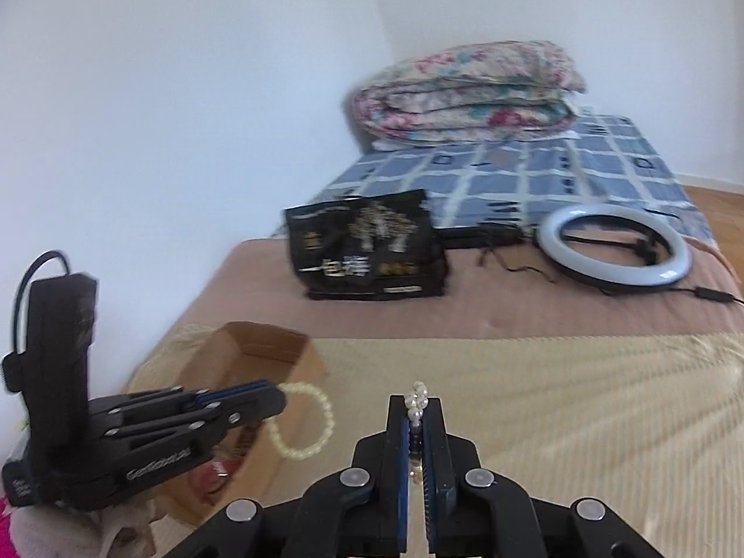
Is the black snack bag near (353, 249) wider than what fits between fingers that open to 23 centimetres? Nope
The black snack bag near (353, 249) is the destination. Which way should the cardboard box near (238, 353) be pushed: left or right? right
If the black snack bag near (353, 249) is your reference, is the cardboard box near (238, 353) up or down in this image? down
